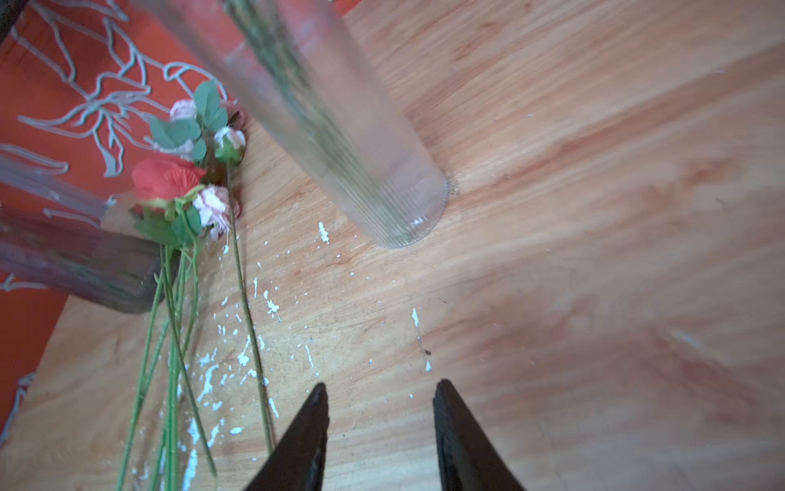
Tell me the horizontal and vertical moves to align the end effector with the vase near (282, 52). No need to be exact. Left by 0.05 m, up by 0.10 m
how much further does the gripper need to advance to be level with the red bloom
No need to be exact. Around 0.29 m
What's the horizontal offset of the red bloom from the tool tip in this view? No need to be exact. Left by 0.27 m
How much more forward travel do the fingers need to be level with the vase near (282, 52)? No need to be exact. Around 0.09 m
